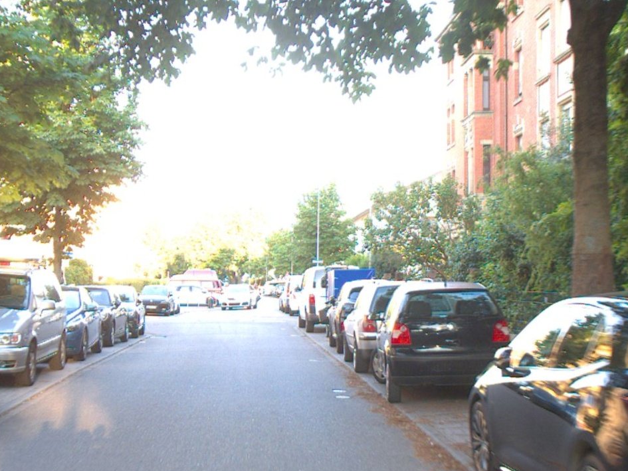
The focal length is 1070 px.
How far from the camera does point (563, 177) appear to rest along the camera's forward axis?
2046 cm

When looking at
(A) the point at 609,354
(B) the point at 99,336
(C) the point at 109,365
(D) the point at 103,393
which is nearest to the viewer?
(A) the point at 609,354

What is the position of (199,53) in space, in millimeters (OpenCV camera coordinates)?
(-1542, -2317, 14418)

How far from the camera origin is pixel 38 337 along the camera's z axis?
52.1 ft

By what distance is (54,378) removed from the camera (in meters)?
16.8

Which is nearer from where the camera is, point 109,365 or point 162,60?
point 162,60

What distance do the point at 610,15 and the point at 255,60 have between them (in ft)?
13.2

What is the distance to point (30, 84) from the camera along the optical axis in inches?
680

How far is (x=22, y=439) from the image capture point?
34.8 ft

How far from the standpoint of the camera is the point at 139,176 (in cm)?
3305

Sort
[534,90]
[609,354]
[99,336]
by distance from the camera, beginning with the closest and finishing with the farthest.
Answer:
[609,354]
[99,336]
[534,90]

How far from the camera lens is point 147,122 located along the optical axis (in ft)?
105

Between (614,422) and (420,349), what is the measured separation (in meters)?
7.83

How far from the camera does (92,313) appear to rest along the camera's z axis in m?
22.0

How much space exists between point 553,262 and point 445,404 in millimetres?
10156

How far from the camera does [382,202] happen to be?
36405 millimetres

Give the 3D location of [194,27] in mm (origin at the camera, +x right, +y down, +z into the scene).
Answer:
(-1481, -2443, 13316)

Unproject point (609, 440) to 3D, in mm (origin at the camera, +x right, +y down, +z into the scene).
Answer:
(1506, 998, 5507)

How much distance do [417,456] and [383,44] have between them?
591 centimetres

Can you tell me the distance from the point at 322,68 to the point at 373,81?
180 centimetres

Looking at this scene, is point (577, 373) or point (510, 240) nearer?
point (577, 373)

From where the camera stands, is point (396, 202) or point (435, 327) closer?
point (435, 327)

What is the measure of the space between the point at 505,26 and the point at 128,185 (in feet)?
72.0
